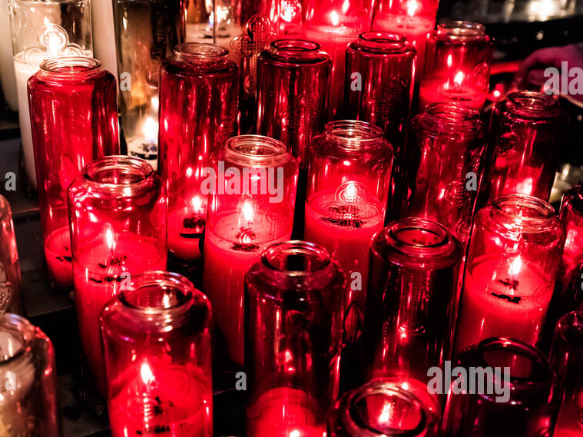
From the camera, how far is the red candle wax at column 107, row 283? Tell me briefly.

It's roughly 68.7 centimeters from the lens.

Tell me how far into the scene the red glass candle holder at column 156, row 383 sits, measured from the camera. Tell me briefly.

Looks like 60.8 centimeters.

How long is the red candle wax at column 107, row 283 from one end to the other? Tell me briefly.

11.6 centimeters, roughly.

